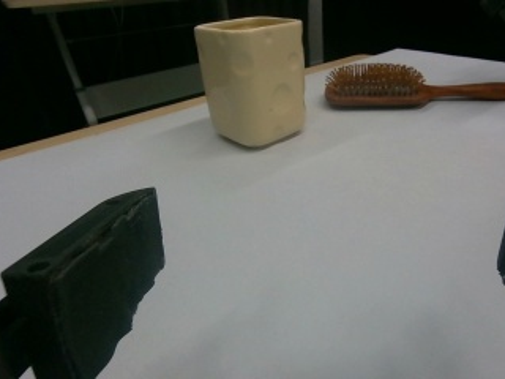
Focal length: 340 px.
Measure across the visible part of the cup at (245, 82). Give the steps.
True span ≈ 10.0 cm
Endpoints: (203, 88), (304, 76)
Apparent span = sqrt((304 - 203)^2 + (88 - 76)^2) = 102 px
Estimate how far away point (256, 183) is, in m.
0.29
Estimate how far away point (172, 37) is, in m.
1.67
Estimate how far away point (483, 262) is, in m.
0.20
